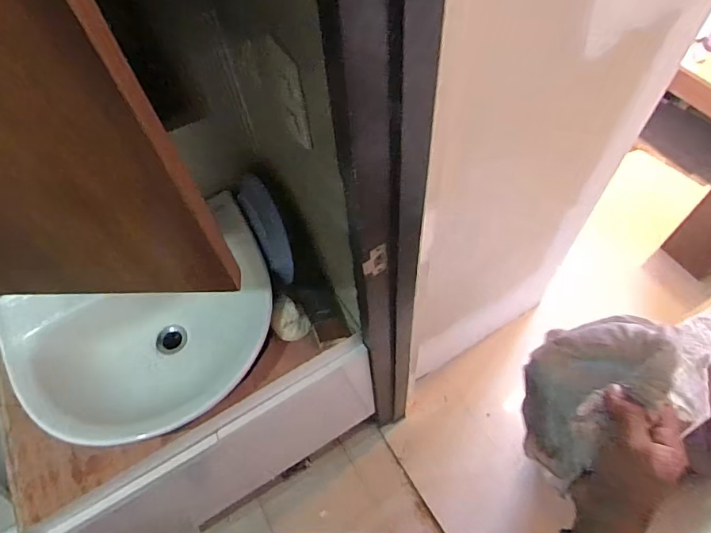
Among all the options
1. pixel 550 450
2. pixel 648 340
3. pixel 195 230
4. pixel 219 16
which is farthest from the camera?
pixel 219 16

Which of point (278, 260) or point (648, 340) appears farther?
point (278, 260)

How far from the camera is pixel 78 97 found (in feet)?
0.94

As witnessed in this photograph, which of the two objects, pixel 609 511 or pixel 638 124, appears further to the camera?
pixel 638 124

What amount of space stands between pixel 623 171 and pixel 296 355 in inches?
66.14

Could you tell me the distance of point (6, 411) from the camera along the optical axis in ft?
2.62

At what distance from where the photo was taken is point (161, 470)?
78.1 centimetres

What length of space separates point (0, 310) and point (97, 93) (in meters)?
0.71

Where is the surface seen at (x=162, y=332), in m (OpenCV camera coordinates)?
(-0.378, 0.130, 0.897)

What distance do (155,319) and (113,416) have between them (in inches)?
7.33

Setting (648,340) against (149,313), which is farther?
(149,313)

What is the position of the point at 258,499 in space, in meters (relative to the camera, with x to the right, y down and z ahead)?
(-0.277, 0.660, 1.298)

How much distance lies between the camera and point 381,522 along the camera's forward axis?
1.24 meters

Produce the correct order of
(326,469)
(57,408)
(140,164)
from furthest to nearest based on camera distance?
(326,469), (57,408), (140,164)

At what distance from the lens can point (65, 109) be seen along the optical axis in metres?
0.30

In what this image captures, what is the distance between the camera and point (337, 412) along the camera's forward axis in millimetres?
1439

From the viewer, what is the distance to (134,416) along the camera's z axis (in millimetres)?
833

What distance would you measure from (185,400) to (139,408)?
8.9 centimetres

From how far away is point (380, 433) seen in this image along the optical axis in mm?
1337

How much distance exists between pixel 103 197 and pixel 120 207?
14 millimetres

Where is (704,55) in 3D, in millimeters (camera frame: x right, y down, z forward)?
(1309, -793, 1711)

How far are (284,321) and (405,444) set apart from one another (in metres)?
0.69

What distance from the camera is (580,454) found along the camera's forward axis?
425 mm
